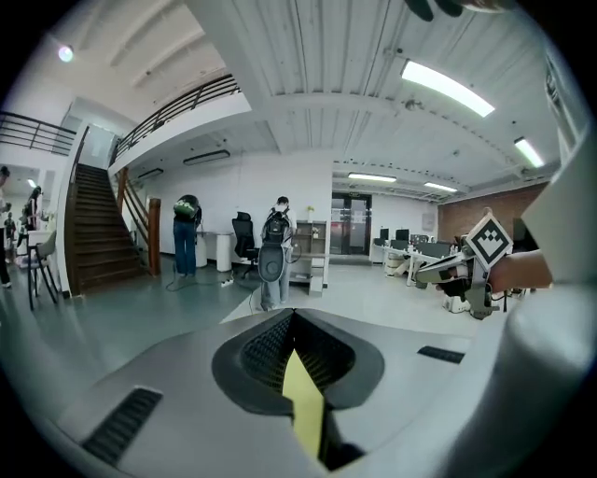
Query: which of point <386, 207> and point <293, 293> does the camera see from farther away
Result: Point <386, 207>
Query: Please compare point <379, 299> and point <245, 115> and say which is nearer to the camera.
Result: Point <245, 115>
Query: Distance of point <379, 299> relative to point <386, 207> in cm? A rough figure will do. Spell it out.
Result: Three hundred thirty-seven centimetres
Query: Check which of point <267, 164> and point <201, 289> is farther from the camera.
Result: Point <267, 164>
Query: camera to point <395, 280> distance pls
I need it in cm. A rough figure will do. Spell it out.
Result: Two hundred ninety-six centimetres
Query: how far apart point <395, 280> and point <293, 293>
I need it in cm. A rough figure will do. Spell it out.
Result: Two hundred fifty-five centimetres
